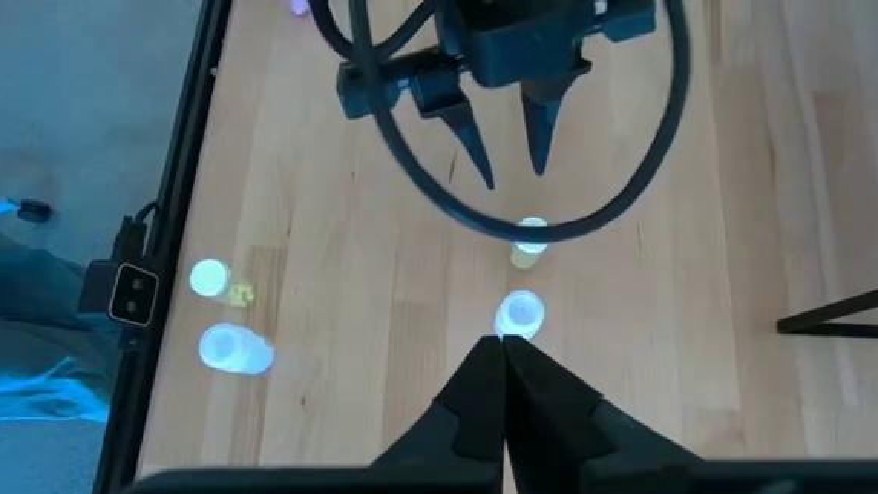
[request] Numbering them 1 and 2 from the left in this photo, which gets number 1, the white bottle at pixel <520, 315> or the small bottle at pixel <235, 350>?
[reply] the small bottle
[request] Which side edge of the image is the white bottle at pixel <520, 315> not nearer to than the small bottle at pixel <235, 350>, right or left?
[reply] left
